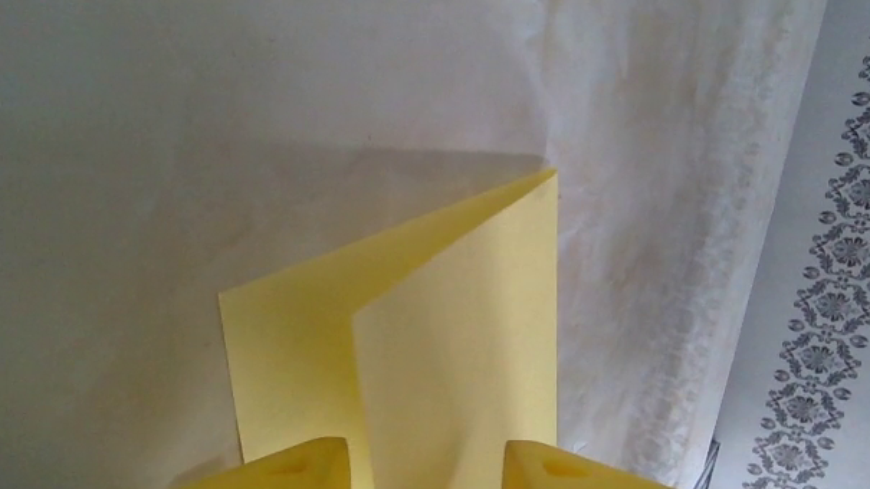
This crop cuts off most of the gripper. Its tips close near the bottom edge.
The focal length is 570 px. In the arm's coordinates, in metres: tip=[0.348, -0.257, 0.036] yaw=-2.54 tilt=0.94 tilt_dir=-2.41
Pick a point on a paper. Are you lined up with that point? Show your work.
Paper: at (404, 343)
Where the gripper would land, going straight down: (404, 456)
Error right in the image ≈ 0.003 m
Error up in the image ≈ 0.020 m
Image right, in the arm's axes = (cos(yaw), sin(yaw)) = (cos(-2.54), sin(-2.54)) = (-0.824, -0.566)
Image up, in the arm's axes = (-sin(yaw), cos(yaw)) = (0.566, -0.824)
Move = error right × image right + error up × image up = 0.003 × (-0.824, -0.566) + 0.020 × (0.566, -0.824) = (0.009, -0.018) m
Target = tip + move = (0.348, -0.257) + (0.009, -0.018) = (0.357, -0.275) m
Distance to move = √(0.009² + (-0.018)²) = 0.02012 m
Lined up (within 0.02 m)? 0.02012 ≥ 0.02, so no
